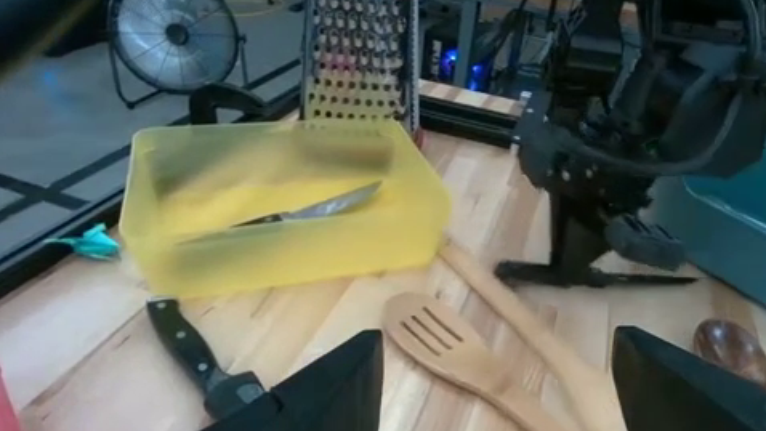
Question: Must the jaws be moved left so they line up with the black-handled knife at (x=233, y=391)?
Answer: yes

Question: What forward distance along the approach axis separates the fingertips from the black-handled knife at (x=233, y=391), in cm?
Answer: approx. 18.7 cm

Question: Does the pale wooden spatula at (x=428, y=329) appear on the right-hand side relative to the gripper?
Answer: no

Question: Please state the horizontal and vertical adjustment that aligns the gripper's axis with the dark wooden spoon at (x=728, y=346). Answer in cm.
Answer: 20.6 cm right, then 15.0 cm down

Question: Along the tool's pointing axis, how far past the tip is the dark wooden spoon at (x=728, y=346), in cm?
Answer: approx. 27.2 cm

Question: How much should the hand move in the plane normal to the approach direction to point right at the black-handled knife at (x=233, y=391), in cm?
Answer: 15.6 cm left, then 13.6 cm down

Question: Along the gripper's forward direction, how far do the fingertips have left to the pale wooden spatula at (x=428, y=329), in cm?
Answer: approx. 27.4 cm

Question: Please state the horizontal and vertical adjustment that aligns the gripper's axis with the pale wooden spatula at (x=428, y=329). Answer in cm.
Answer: 3.5 cm left, then 13.5 cm down

